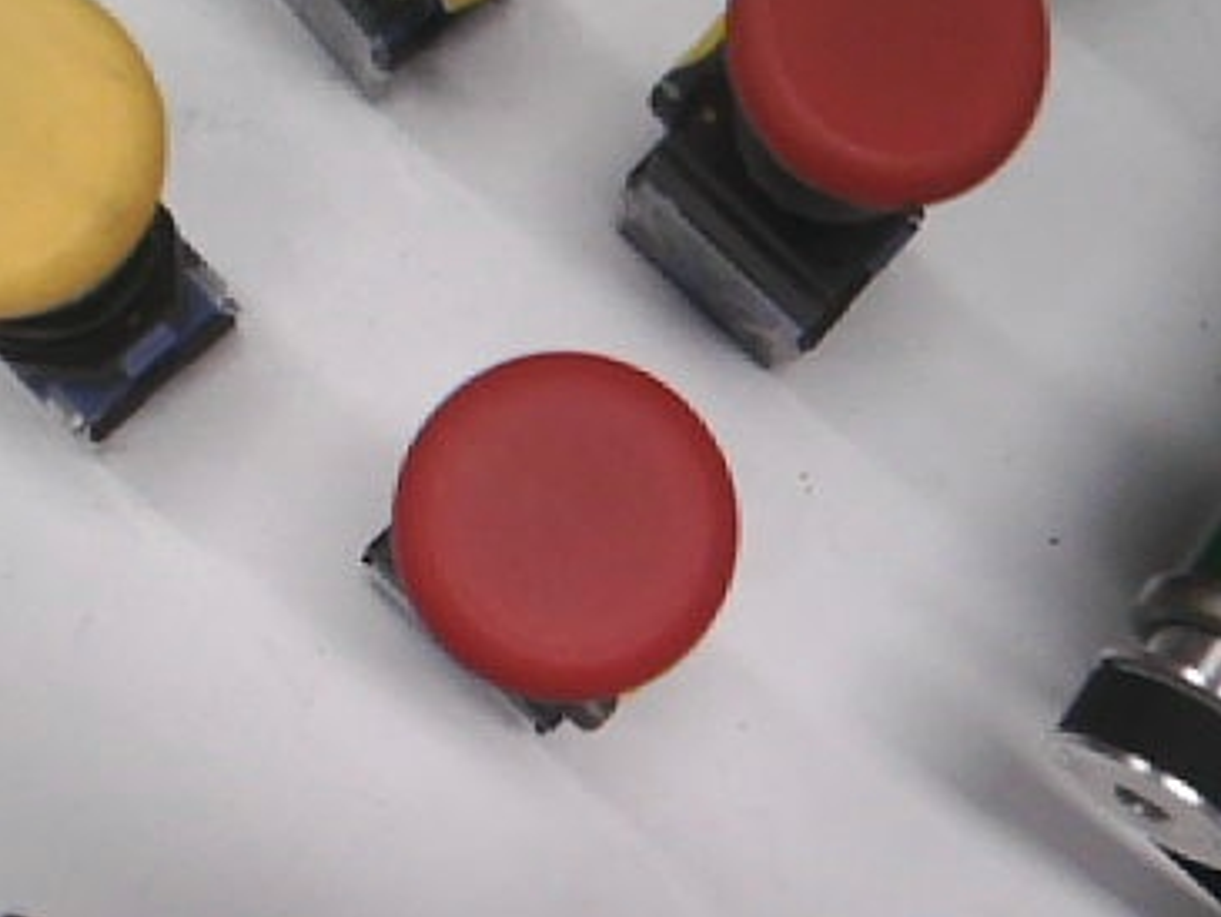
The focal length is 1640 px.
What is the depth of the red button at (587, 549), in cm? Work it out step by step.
True size ≈ 3.8 cm
Edges: (442, 404), (690, 652)
Size in the image = √((690 − 442)² + (652 − 404)²) = 351 px
Depth = focal length × true size ÷ size in the image = 1640 × 3.8 ÷ 351 = 17.8 cm
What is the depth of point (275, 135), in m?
0.249
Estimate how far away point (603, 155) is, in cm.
25.7
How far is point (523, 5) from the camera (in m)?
0.257
